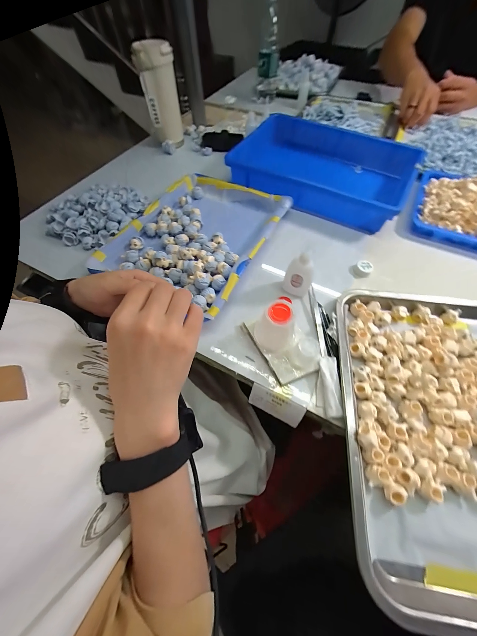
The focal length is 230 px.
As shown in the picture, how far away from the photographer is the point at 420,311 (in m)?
0.34

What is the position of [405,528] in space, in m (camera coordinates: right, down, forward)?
(0.171, 0.216, 0.233)

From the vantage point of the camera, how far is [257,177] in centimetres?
46.4

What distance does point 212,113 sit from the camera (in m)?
0.77

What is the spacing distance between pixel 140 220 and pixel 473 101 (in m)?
1.08

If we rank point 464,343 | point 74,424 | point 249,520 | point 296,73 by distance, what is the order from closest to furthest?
point 74,424, point 464,343, point 249,520, point 296,73

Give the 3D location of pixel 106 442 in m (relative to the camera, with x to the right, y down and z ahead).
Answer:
(-0.103, 0.098, 0.179)

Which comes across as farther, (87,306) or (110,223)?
(110,223)

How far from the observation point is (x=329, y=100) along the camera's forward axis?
0.77 m

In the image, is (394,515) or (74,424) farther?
(394,515)

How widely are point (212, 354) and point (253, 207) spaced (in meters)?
0.33

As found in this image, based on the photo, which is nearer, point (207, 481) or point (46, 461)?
point (46, 461)

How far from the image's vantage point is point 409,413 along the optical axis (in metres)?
0.27

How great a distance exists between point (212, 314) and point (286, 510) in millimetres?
399

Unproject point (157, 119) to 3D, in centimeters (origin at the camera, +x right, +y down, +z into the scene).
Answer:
(-18.9, -46.5, 53.4)

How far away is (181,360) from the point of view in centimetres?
18.7

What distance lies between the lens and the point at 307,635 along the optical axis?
339mm

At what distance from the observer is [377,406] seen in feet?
0.92

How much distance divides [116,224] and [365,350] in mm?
479

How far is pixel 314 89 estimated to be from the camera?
0.73m

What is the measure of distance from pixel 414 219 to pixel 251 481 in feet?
1.90

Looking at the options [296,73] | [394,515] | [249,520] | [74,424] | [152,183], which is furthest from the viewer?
[296,73]

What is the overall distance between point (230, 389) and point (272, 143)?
60.8 centimetres
